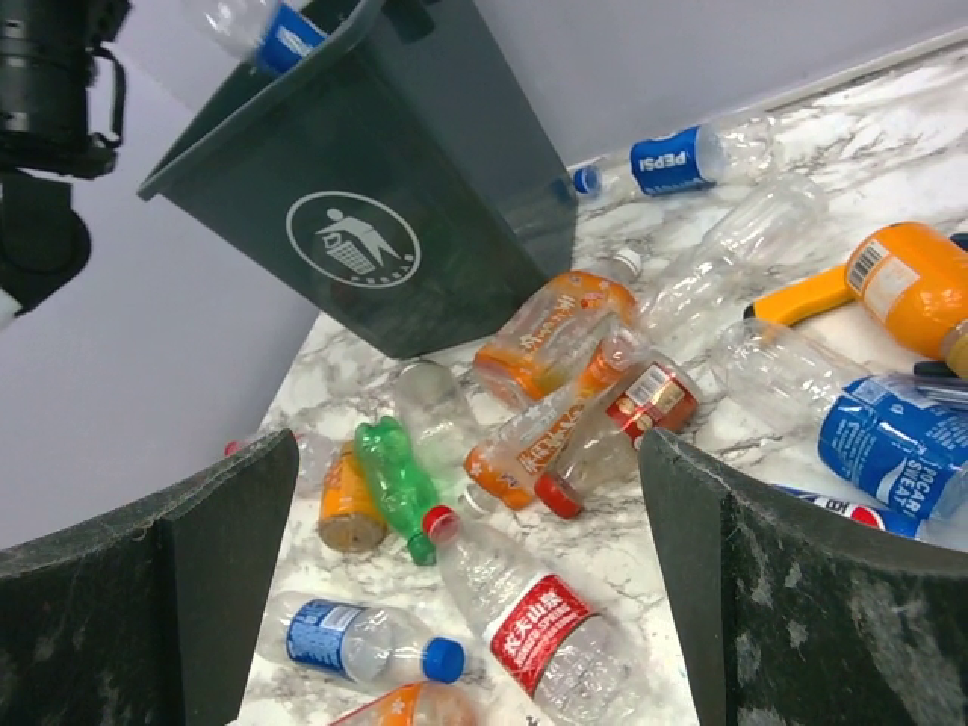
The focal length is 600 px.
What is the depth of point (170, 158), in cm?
59.4
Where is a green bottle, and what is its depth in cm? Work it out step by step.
Position in the image: (401, 487)
Edges: (376, 504), (428, 478)
Size in pixels = √((428 - 376)² + (504 - 478)²) = 58 px
Physical size ≈ 5.5 cm
Distance from the camera = focal length × physical size / size in pixels = 600 × 5.5 / 58 = 56.9 cm
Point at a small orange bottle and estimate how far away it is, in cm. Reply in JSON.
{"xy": [905, 273], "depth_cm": 36.7}
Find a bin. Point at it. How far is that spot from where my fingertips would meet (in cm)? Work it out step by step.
Where the fingertips would meet: at (465, 445), depth ≈ 14.9 cm
Bin: at (390, 177), depth ≈ 50.4 cm
Forward = object depth - fingertip depth = 50.4 - 14.9 = 35.5 cm
Right of the fingertips ≈ -7.7 cm
Down from the fingertips ≈ -18.1 cm
Total distance = √(forward² + right² + down²) = √(35.5² + (-7.7)² + (-18.1)²) = 40.6 cm
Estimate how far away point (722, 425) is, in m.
0.454
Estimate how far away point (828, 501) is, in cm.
33.0
